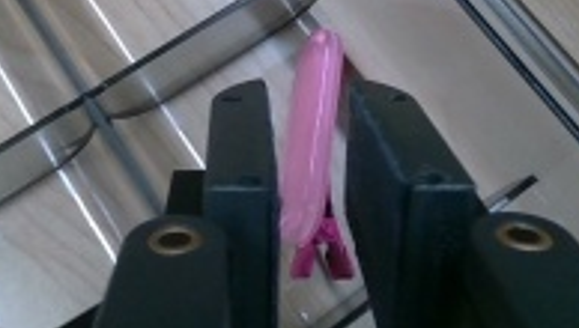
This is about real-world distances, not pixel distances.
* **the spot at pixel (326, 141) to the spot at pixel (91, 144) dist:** 5.3 centimetres.
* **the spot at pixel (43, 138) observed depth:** 12.2 centimetres.
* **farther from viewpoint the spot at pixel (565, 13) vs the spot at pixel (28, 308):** The spot at pixel (565, 13).
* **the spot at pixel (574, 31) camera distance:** 15.9 centimetres.
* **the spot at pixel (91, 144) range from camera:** 14.0 centimetres.
